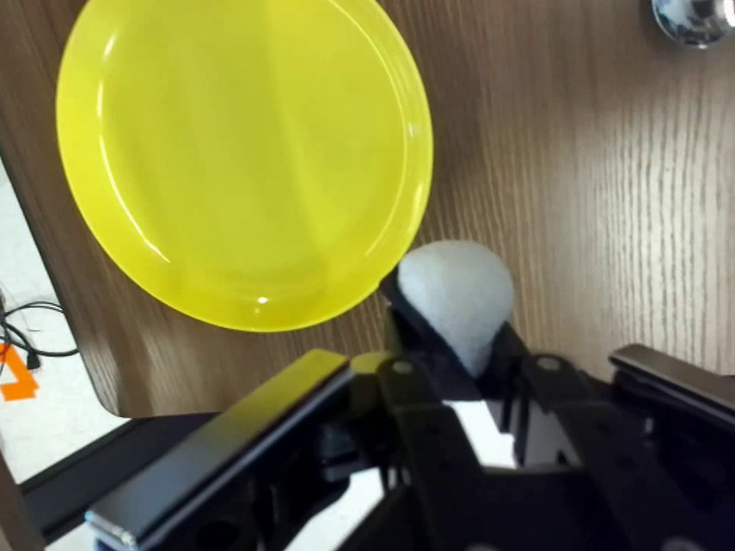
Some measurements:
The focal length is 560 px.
I'm trying to figure out if the spot at (x=455, y=295) or the round yellow plate at (x=244, y=153) is closer to the camera. Which? Return JSON. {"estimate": "spot at (x=455, y=295)"}
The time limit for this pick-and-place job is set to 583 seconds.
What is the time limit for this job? The time limit is 583 seconds.
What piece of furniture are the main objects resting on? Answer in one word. Table
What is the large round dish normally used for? Serving or eating food
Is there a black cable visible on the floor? Yes, a black cable is lying on the floor.
